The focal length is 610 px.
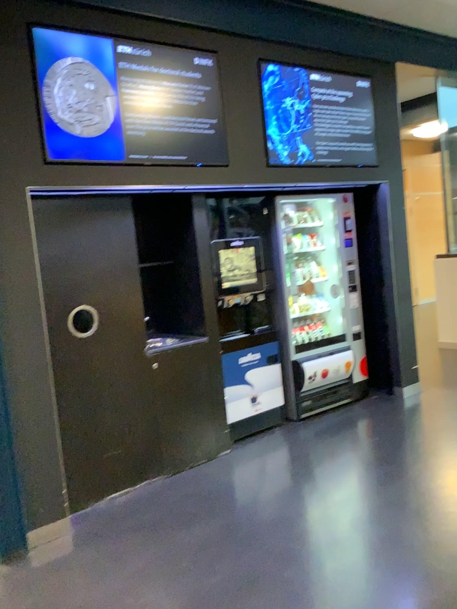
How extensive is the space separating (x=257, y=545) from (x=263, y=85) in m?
2.99

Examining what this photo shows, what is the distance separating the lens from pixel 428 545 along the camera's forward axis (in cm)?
280

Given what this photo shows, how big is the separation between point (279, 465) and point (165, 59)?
8.86ft

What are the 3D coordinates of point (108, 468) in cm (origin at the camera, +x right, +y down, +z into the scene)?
(-73, 100, 374)

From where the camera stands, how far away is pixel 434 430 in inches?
171

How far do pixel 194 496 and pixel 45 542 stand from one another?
88cm

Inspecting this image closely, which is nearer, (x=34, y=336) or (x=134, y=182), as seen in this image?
(x=34, y=336)

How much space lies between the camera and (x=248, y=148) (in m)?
4.14

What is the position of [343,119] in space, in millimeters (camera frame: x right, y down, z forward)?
(907, -1465, 4765)

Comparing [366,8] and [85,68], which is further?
[366,8]

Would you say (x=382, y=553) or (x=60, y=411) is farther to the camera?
(x=60, y=411)

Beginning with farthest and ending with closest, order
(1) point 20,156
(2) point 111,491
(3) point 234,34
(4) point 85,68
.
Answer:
(3) point 234,34 → (2) point 111,491 → (4) point 85,68 → (1) point 20,156

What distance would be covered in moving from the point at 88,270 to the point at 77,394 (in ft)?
2.39

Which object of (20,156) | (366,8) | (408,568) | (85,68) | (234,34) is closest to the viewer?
(408,568)

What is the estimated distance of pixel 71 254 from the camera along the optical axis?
3567mm

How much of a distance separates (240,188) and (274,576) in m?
2.45

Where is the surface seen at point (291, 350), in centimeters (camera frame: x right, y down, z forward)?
(51, 38, 494)

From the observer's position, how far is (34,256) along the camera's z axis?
321 centimetres

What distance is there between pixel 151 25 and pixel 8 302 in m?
1.88

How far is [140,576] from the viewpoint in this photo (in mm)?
2808

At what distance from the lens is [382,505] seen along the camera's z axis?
3.27m

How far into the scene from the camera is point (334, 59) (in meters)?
4.63

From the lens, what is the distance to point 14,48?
3110mm
